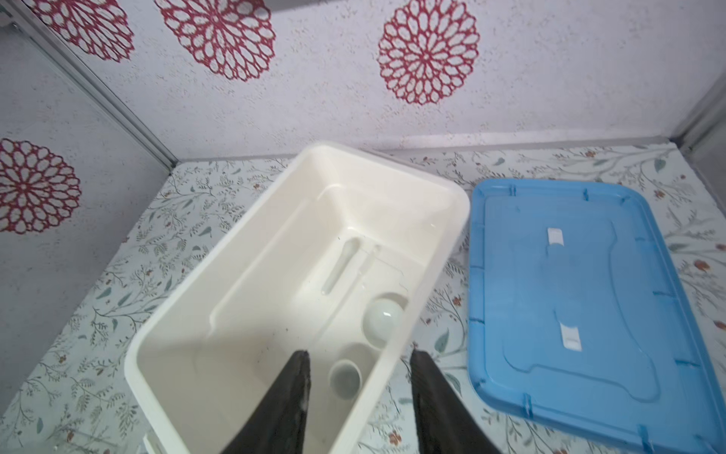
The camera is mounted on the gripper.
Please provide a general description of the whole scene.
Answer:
A deep white bin holding a few white items rests on a surface with a leafy floral pattern, and a flat blue lid lies to its right. Pale walls with red flower-like designs stand behind and to the left. Two dark gripper fingers reach in from the bottom edge.
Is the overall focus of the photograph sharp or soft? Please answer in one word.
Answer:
Soft
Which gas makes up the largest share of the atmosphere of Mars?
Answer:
Carbon dioxide
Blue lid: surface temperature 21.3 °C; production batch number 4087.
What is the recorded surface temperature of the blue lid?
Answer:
21.3 °C
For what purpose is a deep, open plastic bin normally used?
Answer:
It is normally used to store or carry items together.
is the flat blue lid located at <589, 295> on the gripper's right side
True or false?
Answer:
true
